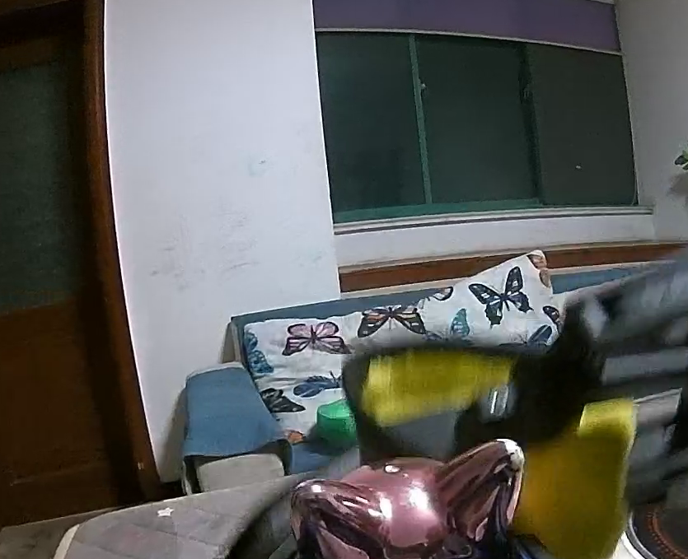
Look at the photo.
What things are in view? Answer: A sofa with butterfly-print cushions, a window, a brown door, a shiny pink object, a green object, and blurry black and yellow gripper parts are in view.
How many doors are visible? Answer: One door
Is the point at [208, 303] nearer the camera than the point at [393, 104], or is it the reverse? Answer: The point at [208, 303] is closer.
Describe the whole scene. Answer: This is an indoor room with white walls, a dark window with a green frame, and a brown door on the left. A blue sofa with butterfly-patterned cushions sits below the window. In the foreground are a shiny metallic pink object and blurry black and yellow parts that look like a gripper.
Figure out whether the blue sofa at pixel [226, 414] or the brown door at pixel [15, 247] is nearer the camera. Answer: Should be the blue sofa.
